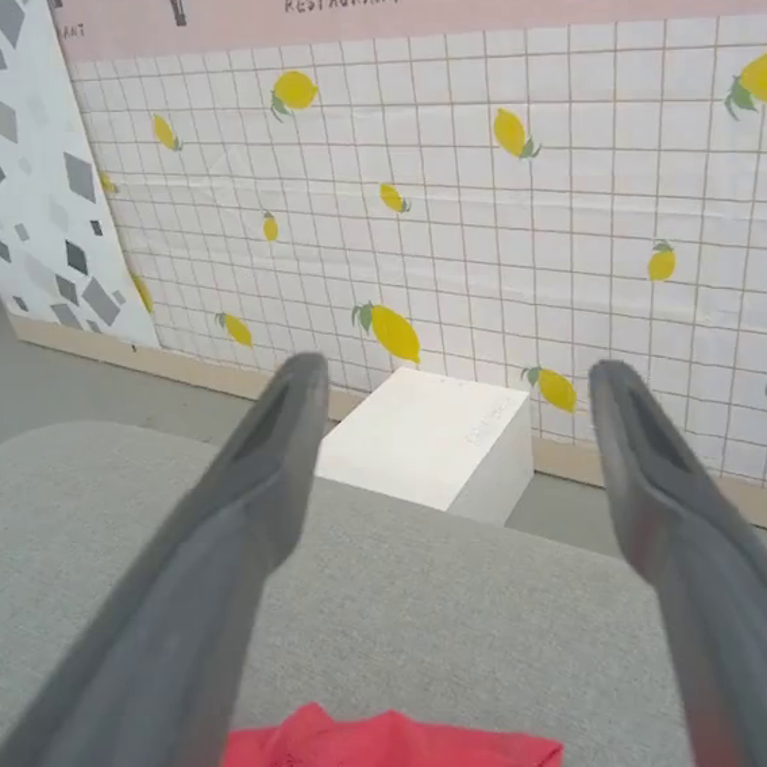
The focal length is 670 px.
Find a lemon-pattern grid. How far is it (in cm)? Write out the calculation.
Position in the image: (535, 203)
Endpoints: (547, 28), (563, 439)
Apparent size = √((563 - 547)² + (439 - 28)²) = 411 px
Physical size ≈ 52.9 cm
Depth = focal length · physical size / apparent size = 670 · 52.9 / 411 = 86.2 cm
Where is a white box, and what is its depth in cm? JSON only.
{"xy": [432, 442], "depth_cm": 84.6}
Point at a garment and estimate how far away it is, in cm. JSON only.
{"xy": [319, 759], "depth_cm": 25.3}
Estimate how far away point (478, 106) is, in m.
0.783
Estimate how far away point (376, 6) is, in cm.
78.8
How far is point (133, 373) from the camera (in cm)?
139.0
